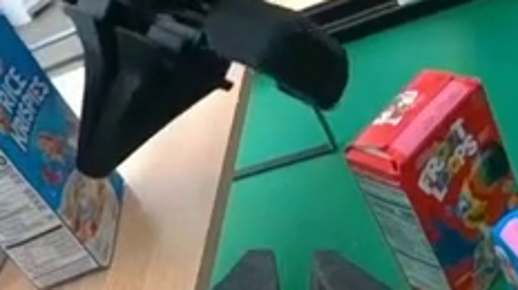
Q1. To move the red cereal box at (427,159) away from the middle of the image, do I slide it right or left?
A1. Right.

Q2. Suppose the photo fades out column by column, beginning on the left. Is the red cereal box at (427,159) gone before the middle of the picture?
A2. No.

